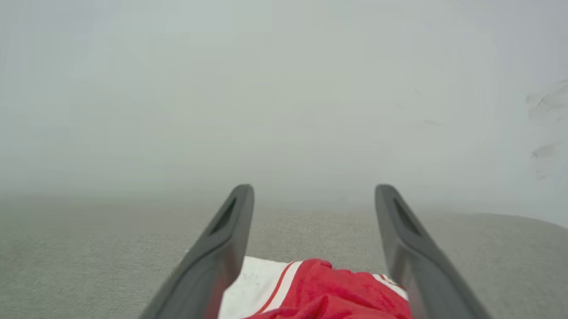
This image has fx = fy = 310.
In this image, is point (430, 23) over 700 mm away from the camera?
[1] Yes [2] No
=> [2]
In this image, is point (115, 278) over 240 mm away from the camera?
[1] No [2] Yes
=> [2]
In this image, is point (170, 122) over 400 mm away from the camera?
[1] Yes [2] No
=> [1]
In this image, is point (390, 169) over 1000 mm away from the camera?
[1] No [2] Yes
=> [1]
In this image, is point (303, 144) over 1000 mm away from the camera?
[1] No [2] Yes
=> [1]
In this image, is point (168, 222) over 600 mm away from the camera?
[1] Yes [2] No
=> [2]
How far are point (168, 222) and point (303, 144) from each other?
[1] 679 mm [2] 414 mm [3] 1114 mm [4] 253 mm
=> [4]
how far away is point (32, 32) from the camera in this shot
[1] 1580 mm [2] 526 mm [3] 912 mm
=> [2]
